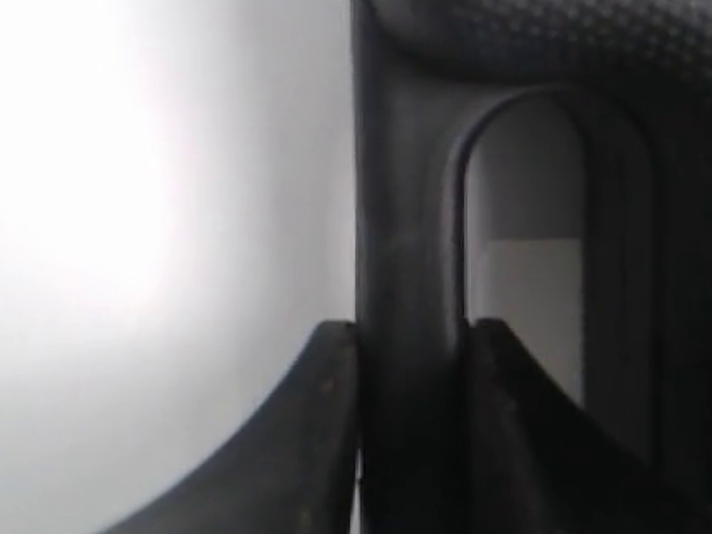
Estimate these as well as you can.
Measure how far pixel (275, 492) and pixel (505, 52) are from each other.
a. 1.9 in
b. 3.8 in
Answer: a.
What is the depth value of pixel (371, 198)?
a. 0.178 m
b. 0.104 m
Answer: b.
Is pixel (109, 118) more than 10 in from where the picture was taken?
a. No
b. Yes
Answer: a.
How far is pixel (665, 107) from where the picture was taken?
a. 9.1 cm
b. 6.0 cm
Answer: a.
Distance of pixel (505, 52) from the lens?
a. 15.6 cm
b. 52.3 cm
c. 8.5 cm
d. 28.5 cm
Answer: c.
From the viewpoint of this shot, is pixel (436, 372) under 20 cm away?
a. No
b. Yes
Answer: b.
